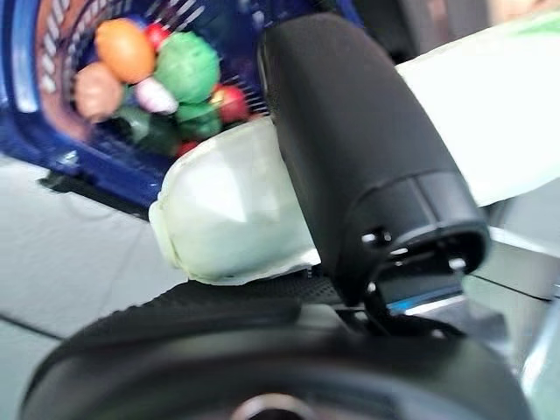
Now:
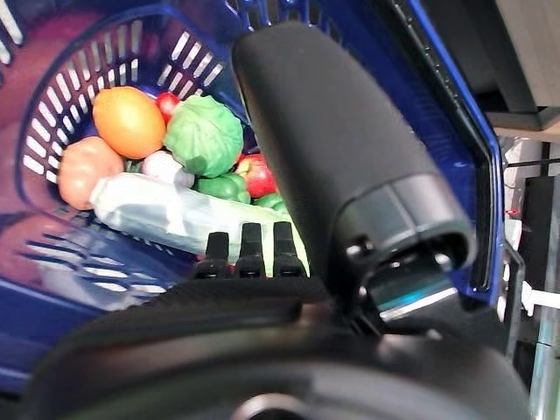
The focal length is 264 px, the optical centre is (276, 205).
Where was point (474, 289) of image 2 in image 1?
hidden
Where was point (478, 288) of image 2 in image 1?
hidden
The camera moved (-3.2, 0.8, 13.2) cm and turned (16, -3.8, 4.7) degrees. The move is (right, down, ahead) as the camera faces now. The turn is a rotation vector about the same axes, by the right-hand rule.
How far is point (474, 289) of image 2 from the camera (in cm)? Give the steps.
In image 1: hidden, so can't triangulate
Depth: about 27.5 cm
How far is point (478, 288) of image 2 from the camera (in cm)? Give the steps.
In image 1: hidden, so can't triangulate
Depth: about 27.4 cm
